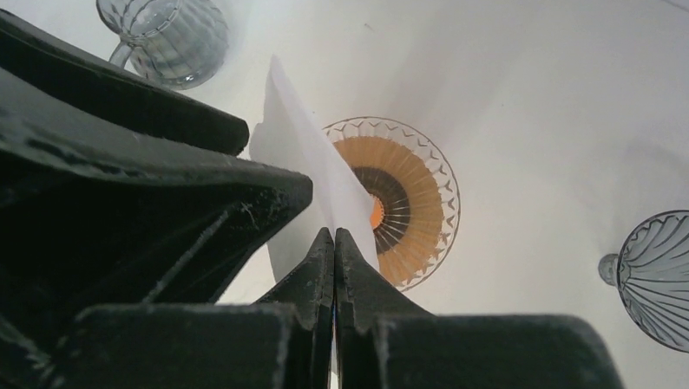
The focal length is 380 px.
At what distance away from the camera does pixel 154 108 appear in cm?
11.0

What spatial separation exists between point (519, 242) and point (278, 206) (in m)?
0.336

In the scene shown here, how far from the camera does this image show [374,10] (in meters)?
0.416

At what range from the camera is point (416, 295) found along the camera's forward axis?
1.236 feet

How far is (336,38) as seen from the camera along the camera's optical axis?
1.355ft

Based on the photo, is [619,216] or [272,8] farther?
[272,8]

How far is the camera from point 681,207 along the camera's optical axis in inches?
14.97

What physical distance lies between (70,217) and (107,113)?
1.96 inches

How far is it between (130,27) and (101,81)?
0.287 m

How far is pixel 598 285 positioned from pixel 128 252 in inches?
16.86

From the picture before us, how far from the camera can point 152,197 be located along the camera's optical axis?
72mm

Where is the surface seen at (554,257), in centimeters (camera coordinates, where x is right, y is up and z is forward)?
(21.2, -6.4, 37.8)

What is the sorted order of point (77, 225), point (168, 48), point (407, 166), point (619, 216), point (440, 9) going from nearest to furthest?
point (77, 225) < point (407, 166) < point (168, 48) < point (619, 216) < point (440, 9)

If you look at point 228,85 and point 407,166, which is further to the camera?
point 228,85

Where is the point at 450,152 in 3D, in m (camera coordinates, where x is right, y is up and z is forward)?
(0.111, 0.045, 0.394)

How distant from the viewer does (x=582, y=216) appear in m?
0.382

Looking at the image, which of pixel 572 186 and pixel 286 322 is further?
pixel 572 186

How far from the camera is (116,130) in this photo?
61 mm

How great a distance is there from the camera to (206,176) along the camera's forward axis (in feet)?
0.254

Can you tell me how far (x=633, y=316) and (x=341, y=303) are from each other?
1.051 ft

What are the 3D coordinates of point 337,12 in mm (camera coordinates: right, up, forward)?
(-8, 205, 417)

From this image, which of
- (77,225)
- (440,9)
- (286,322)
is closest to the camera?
(286,322)

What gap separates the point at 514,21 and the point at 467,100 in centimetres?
10.7
